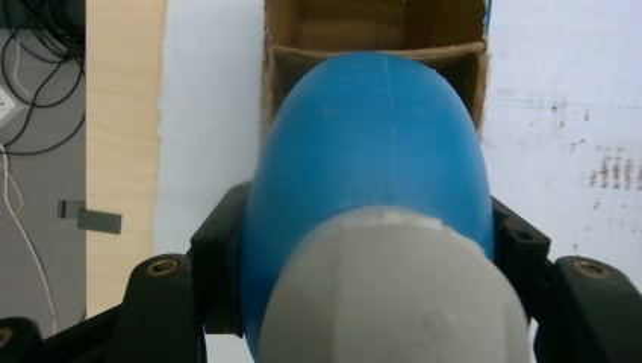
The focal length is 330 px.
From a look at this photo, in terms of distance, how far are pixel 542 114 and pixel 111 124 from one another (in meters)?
0.423

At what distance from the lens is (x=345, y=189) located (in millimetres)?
67

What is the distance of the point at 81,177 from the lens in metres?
0.999

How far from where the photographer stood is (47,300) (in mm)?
1039

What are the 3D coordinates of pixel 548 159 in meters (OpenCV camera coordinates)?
(0.218, -0.022, 0.312)

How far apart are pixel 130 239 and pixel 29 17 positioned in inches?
39.68

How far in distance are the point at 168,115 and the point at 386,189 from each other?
0.307 m

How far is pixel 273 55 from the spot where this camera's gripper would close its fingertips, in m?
0.078

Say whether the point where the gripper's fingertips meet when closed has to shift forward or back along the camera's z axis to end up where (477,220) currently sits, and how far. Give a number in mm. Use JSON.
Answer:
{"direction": "back", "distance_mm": 39}

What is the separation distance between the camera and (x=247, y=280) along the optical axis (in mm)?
75

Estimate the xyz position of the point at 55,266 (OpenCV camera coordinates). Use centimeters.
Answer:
(-83.9, 26.8, 102.7)

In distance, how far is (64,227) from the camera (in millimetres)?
1014

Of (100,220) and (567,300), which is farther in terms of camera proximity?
(100,220)

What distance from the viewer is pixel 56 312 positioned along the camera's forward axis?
104.3 centimetres

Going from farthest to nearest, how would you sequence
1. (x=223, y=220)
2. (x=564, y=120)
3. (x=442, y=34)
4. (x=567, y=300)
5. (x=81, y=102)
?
(x=81, y=102), (x=564, y=120), (x=442, y=34), (x=223, y=220), (x=567, y=300)

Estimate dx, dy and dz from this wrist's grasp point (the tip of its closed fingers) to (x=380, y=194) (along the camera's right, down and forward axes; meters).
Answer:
(0.002, -0.005, -0.047)

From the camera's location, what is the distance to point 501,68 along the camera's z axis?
0.304 meters

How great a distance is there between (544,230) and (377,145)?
1.078 ft

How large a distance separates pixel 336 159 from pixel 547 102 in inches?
12.77

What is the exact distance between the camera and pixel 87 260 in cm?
35.0

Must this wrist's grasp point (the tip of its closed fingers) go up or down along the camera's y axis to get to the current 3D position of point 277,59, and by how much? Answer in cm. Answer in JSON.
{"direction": "up", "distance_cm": 6.4}

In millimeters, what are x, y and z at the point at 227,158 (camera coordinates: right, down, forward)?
(-91, -23, 320)

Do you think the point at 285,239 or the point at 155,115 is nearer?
the point at 285,239

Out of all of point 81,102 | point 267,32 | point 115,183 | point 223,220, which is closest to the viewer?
point 223,220

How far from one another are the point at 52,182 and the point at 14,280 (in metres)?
0.345

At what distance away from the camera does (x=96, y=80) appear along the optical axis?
12.92 inches

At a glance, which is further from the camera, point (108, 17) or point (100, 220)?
point (100, 220)
